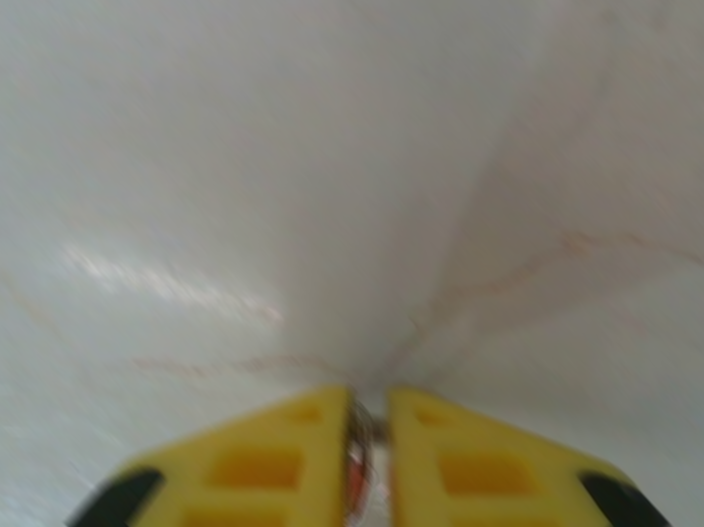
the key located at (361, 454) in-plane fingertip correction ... 0.2cm left; 1.7cm down.
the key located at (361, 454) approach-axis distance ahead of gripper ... 0.5cm.
